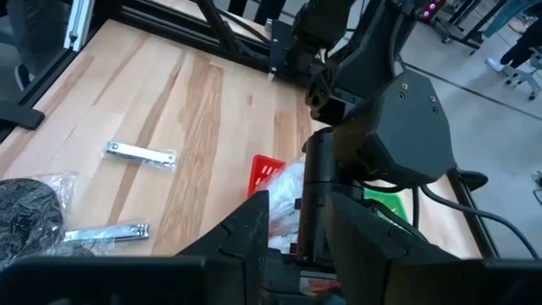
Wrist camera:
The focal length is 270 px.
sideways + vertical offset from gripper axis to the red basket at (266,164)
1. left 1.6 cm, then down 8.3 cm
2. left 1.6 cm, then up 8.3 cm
1
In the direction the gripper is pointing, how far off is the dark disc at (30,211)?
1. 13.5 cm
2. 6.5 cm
1
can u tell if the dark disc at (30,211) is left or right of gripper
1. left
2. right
1
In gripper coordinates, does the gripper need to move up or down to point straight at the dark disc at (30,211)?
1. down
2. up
1
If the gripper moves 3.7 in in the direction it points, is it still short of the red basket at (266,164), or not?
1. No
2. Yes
2
